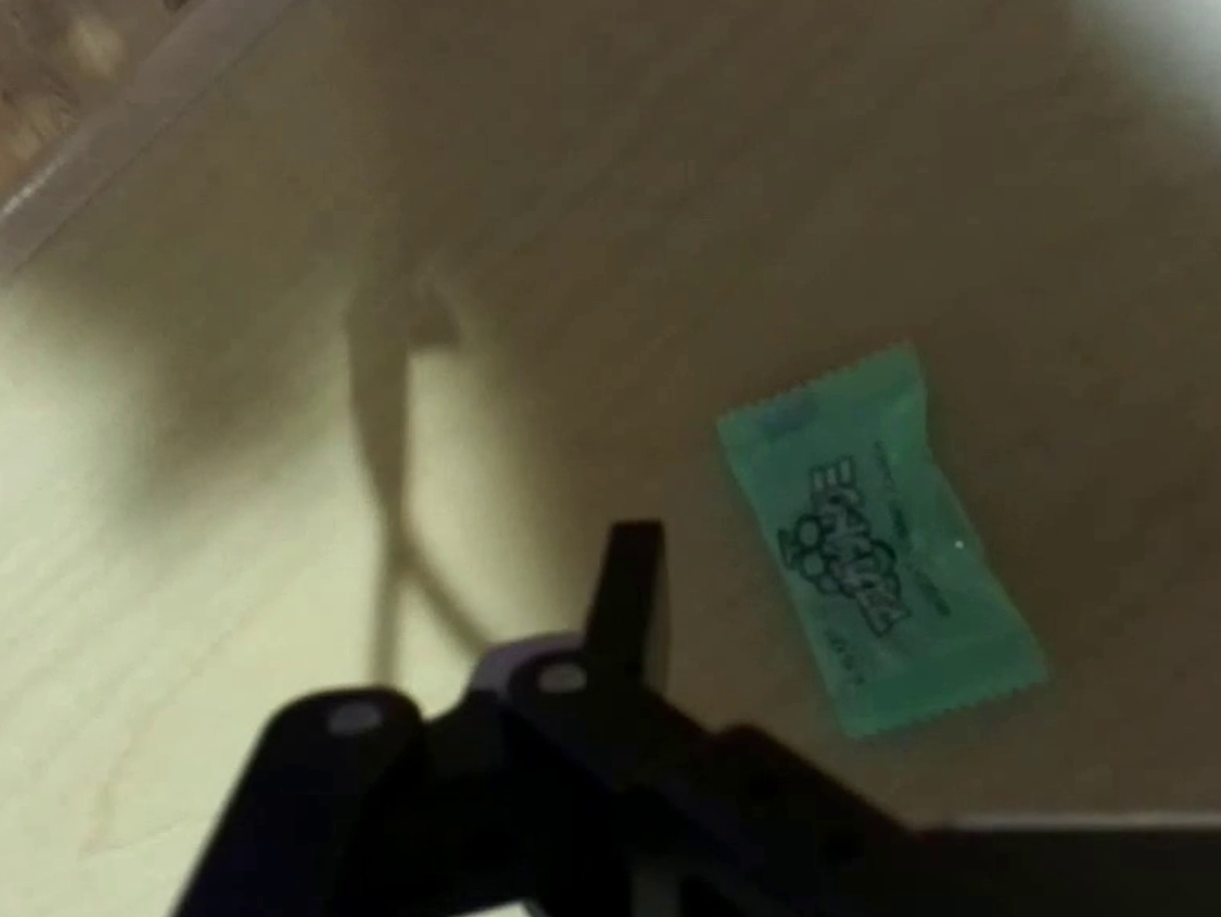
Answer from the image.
How wide is the small mint-green wrapped packet at pixel column 885, row 556 where the fingers would close on it in cm?

about 3.3 cm

Okay, and how long is the small mint-green wrapped packet at pixel column 885, row 556 in cm?

about 5.9 cm

Distance of the small mint-green wrapped packet at pixel column 885, row 556 from the lens in cm?

about 19.2 cm

